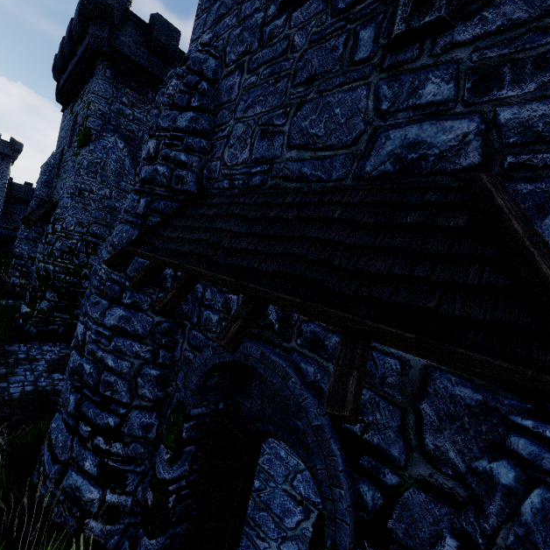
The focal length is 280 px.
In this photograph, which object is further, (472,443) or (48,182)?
(48,182)

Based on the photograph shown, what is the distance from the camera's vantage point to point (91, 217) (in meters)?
13.8

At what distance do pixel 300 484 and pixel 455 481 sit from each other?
667cm

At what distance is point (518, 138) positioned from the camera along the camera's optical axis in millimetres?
2237

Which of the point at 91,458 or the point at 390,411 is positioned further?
the point at 91,458

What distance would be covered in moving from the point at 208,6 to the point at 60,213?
11990 mm

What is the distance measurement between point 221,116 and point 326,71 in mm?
2405

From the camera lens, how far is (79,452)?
522cm

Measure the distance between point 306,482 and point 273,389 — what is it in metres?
4.66

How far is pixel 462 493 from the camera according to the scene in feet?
7.15

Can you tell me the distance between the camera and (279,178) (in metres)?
4.04

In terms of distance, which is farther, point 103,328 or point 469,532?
point 103,328

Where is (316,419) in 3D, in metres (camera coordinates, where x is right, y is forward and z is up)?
(0.45, 3.03, -1.56)

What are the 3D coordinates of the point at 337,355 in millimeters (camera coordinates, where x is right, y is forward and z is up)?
(413, 1844, -527)

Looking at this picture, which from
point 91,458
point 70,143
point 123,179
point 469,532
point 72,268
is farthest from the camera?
point 70,143

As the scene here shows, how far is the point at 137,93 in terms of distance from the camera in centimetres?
1510

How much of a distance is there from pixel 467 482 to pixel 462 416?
471mm

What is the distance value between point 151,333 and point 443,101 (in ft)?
18.2

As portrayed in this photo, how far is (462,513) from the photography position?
7.08ft

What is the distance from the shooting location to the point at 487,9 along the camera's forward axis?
2506 mm

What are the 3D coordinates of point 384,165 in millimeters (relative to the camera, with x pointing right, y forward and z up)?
(1163, 2980, 1162)

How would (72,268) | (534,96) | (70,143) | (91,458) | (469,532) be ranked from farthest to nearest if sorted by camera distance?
(70,143) → (72,268) → (91,458) → (534,96) → (469,532)

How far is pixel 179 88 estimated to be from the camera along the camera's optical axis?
5.88 m
